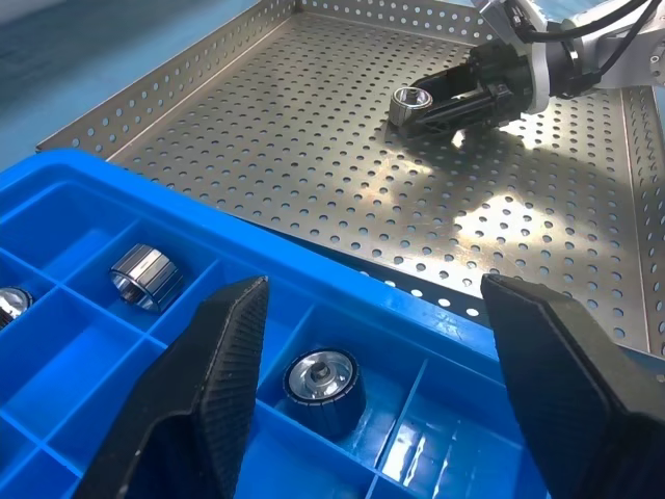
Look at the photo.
<question>I want to know how far the point at column 314, row 479 is from the camera.</question>
<answer>165 mm</answer>
<question>Say how far the point at column 44, row 121 is from the point at column 282, row 461.</question>
<answer>355 mm</answer>
<question>depth of the point at column 631, row 203</question>
<answer>303 mm</answer>
<question>how far away is the point at column 631, row 203 from the point at column 260, row 175</question>
<answer>282 mm</answer>
<question>Can you see whether the point at column 260, row 175 or the point at column 641, row 451 is farther from the camera?</question>
<answer>the point at column 260, row 175</answer>
<question>Which of the point at column 261, row 320 or the point at column 44, row 121 is the shorter distance from the camera?</question>
<answer>the point at column 261, row 320</answer>
<question>How much is the distance from the point at column 314, row 479 to the point at column 261, row 320?</question>
<answer>102 mm</answer>
<question>is the point at column 282, row 461 closer than 400 mm to the camera</question>
<answer>yes</answer>
